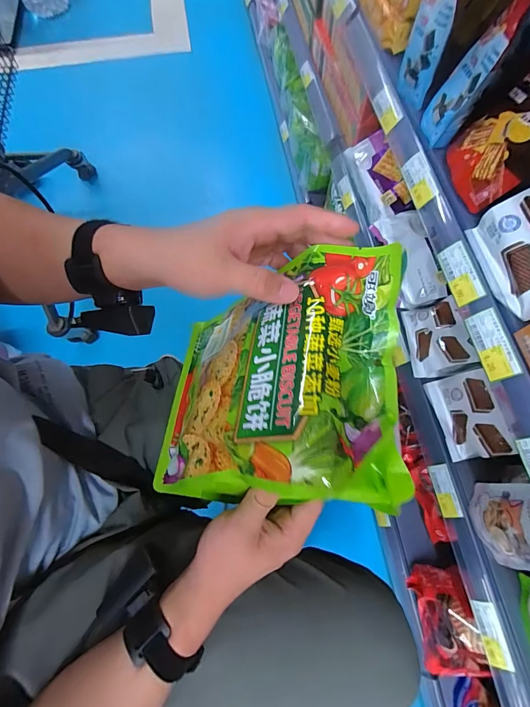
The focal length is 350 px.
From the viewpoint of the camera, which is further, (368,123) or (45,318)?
(45,318)

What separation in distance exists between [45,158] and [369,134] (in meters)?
1.065

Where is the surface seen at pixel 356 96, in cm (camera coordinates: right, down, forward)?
(20.9, -59.0, 75.8)

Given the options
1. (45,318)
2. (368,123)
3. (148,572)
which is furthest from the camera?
(45,318)

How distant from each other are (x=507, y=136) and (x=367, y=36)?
425 mm

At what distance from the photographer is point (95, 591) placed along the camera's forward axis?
37.8 cm

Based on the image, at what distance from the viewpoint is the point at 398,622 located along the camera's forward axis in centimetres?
40.0

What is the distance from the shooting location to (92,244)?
303mm

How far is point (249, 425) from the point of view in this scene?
0.872ft

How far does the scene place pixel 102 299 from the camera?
0.335 meters

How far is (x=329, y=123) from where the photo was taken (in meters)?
0.959

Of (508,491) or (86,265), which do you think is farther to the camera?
(508,491)

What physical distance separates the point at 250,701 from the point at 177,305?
896 mm

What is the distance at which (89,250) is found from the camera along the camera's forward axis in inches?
12.07

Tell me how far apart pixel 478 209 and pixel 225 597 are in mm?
521

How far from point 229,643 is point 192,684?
0.146 feet

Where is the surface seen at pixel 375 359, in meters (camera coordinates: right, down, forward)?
(0.086, 0.003, 0.269)

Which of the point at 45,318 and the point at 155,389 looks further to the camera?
the point at 45,318

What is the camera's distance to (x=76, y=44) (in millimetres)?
1568

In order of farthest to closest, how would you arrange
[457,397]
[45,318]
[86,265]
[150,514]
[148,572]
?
1. [45,318]
2. [457,397]
3. [150,514]
4. [148,572]
5. [86,265]

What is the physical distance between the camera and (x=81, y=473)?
41.3 centimetres

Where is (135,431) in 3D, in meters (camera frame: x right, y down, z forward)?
(-0.156, 0.091, 0.437)

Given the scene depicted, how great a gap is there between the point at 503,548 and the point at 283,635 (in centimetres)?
36.8
